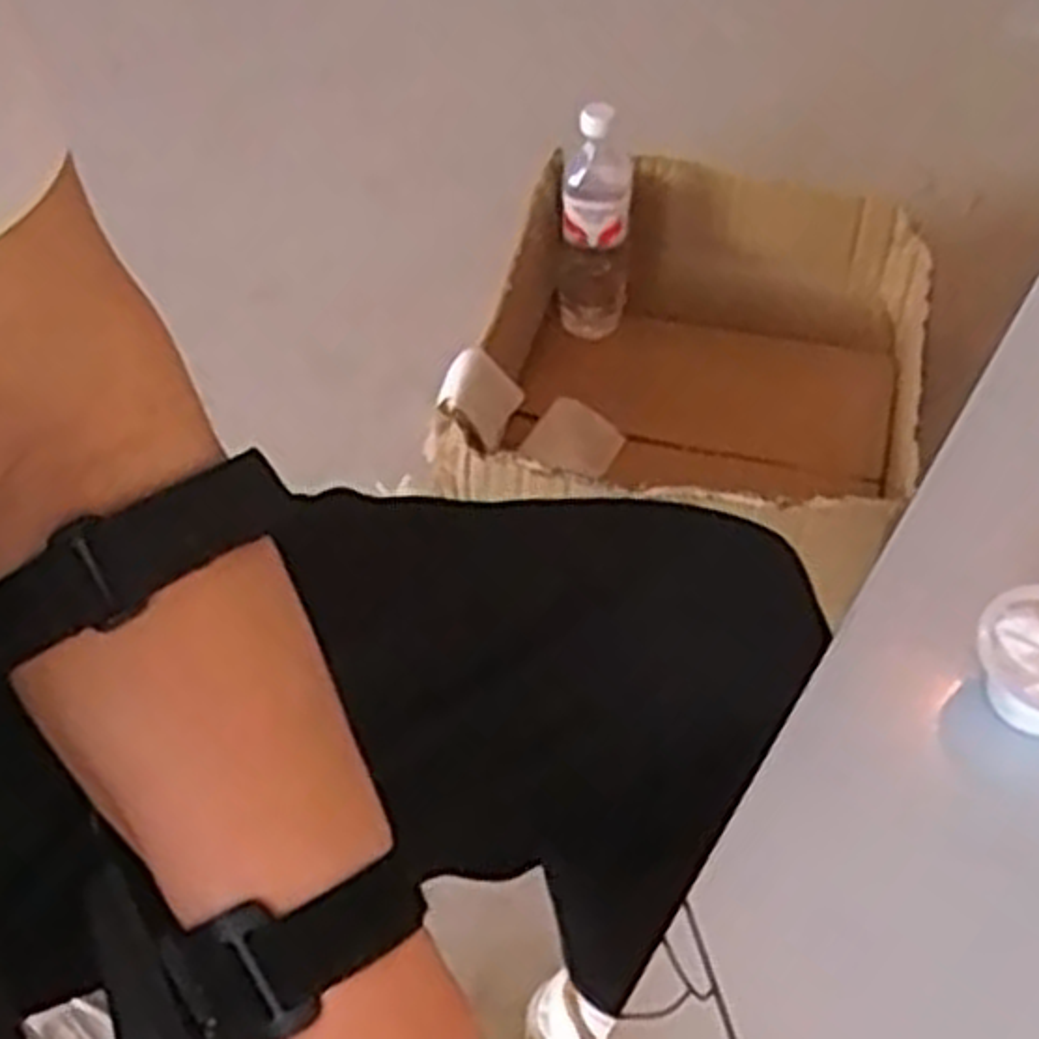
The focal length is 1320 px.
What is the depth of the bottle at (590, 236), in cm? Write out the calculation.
Edge pixels: (599, 101), (592, 340)
True span ~ 22.4 cm
Span in pixels = sqrt((599 - 592)**2 + (340 - 101)**2) = 239 px
Distance from the camera = focal length * true span / span in pixels = 1320 * 22.4 / 239 = 123.7 cm
